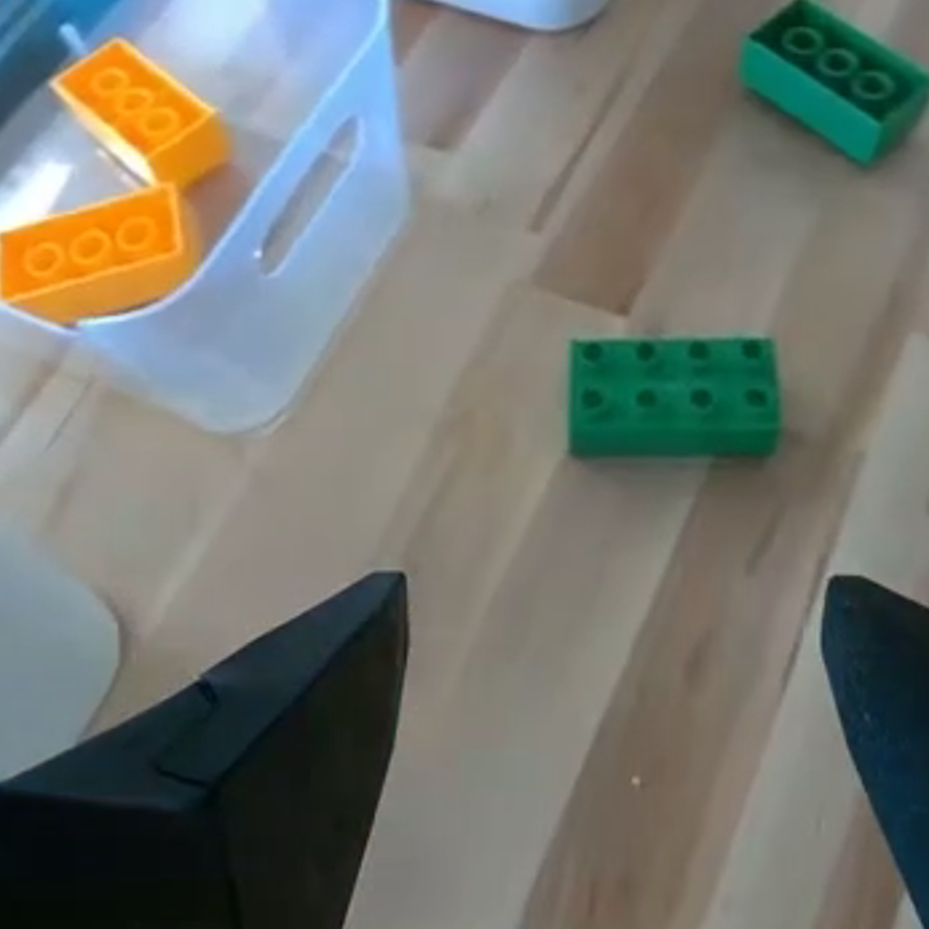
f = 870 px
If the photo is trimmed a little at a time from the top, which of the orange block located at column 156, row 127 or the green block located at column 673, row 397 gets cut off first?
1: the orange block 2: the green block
1
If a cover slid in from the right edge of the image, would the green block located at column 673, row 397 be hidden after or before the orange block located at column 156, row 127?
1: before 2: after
1
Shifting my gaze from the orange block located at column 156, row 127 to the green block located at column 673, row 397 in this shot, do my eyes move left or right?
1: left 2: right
2
